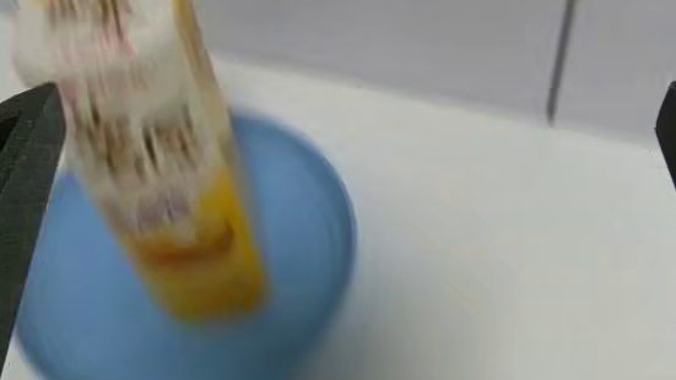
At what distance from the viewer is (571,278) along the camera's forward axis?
0.45m

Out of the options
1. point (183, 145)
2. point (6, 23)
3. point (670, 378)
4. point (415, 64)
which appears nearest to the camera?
point (183, 145)

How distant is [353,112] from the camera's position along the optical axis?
1.748 feet

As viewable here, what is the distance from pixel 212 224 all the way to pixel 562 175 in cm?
23.9

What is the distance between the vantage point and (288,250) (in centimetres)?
46.8

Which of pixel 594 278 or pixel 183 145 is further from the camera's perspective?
pixel 594 278

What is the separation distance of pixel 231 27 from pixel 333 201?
14.8cm

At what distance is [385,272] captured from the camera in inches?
18.21

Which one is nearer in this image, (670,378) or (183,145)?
(183,145)

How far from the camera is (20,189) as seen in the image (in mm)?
100

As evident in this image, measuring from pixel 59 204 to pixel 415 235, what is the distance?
0.725 feet

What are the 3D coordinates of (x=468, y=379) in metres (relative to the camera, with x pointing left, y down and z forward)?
(-0.066, 0.097, 0.423)

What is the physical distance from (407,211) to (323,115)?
0.311 feet

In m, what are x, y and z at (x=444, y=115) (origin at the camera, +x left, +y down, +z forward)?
(-0.069, -0.049, 0.525)

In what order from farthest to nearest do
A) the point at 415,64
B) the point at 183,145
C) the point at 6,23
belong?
the point at 6,23 > the point at 415,64 > the point at 183,145

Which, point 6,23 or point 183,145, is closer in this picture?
point 183,145

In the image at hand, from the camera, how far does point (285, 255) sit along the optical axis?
1.529 feet

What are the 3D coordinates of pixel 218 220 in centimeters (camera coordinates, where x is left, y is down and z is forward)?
(5.3, 1.3, 35.2)

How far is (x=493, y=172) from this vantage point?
497mm

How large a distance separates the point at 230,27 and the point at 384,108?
11.9 centimetres

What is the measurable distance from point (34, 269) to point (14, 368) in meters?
0.06

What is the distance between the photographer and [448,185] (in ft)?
1.62

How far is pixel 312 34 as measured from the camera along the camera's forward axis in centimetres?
51.3
